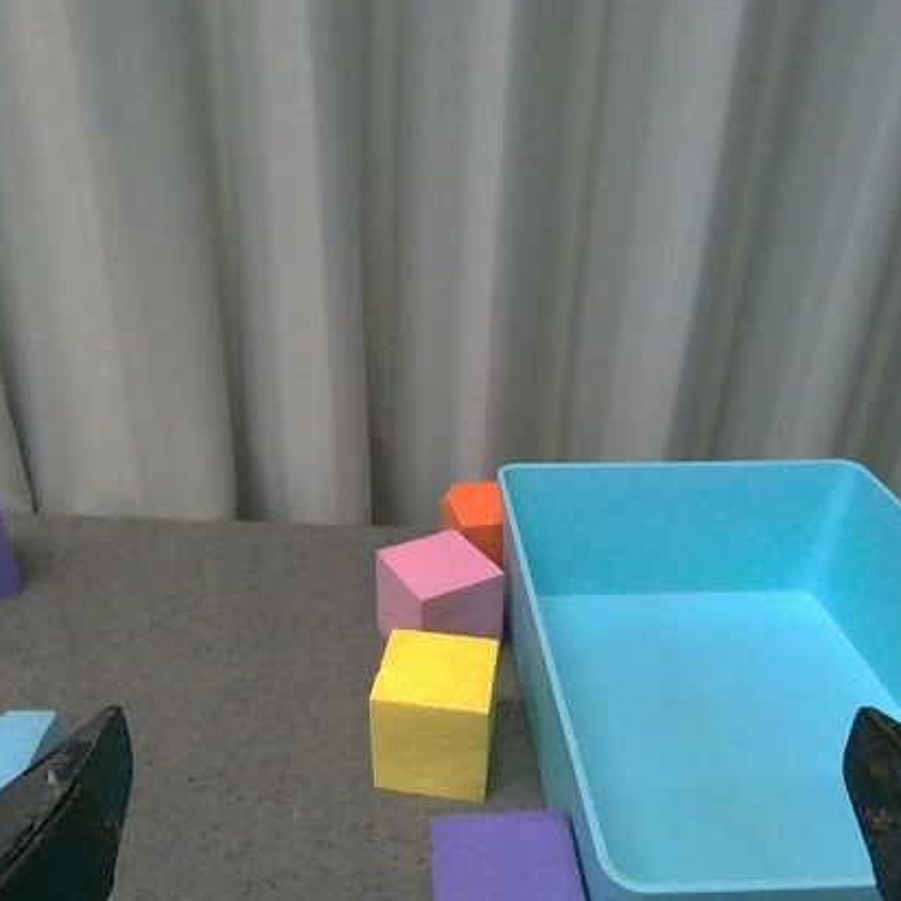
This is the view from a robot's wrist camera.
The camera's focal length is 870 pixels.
Pointing the fingers straight at the purple cube @ [508, 884] calls for a shift of 3 centimetres right and 22 centimetres down.
